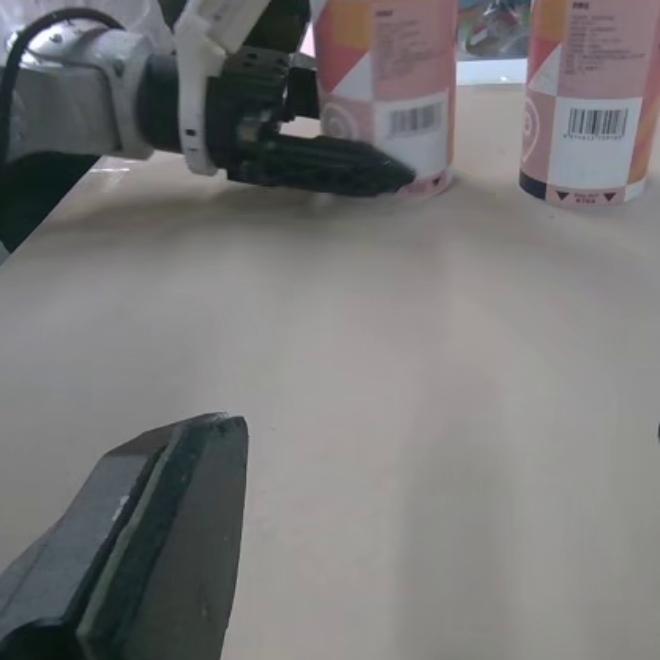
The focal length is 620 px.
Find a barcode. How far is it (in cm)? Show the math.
Position in the image: (600, 123)
Edge pixels: (569, 123), (626, 123)
Size in pixels = 626 − 569 = 57 px
Actual size ≈ 2.6 cm
Depth = focal length × actual size ÷ size in pixels = 620 × 2.6 ÷ 57 = 28.3 cm
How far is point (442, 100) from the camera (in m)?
0.315
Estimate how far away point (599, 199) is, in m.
0.307
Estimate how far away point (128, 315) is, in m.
0.247
